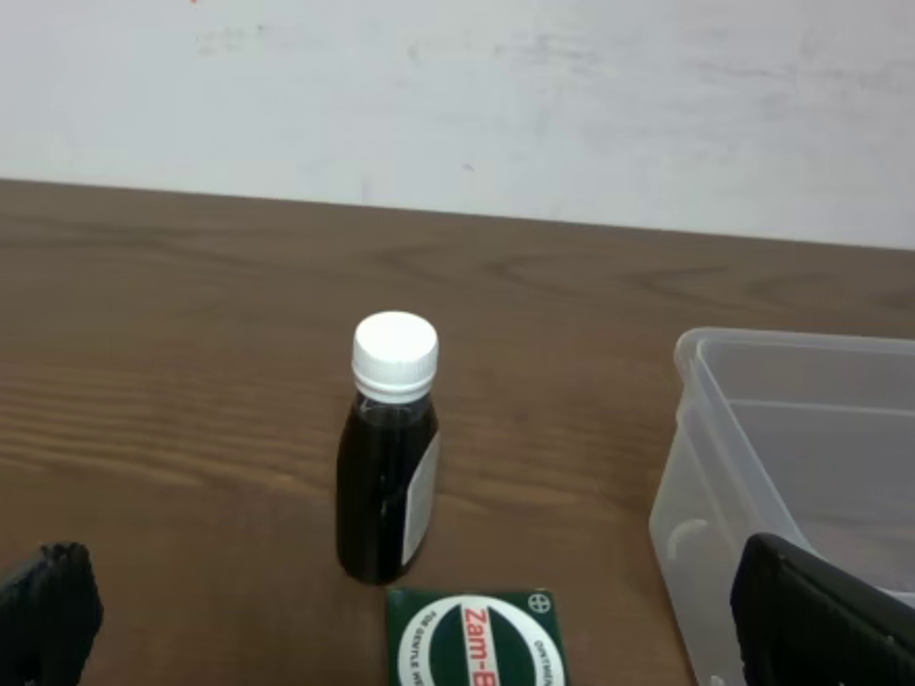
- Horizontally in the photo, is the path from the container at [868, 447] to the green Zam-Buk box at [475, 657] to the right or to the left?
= left
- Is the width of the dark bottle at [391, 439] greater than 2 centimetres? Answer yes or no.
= yes
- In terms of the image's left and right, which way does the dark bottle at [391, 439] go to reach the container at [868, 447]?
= right
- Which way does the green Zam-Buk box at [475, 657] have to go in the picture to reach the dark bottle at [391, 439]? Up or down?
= up
